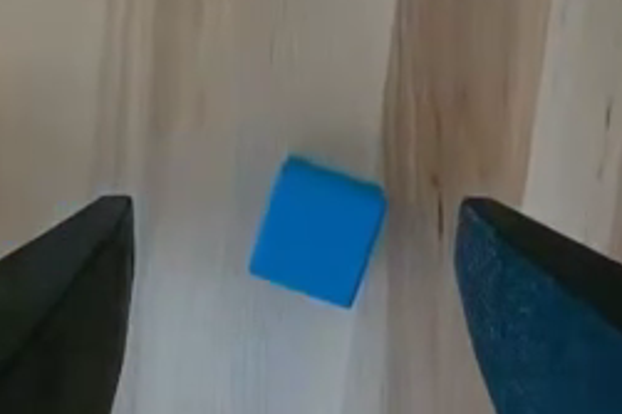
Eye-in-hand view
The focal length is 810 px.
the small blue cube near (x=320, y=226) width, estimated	2.9 centimeters
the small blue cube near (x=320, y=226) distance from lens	21.6 centimeters
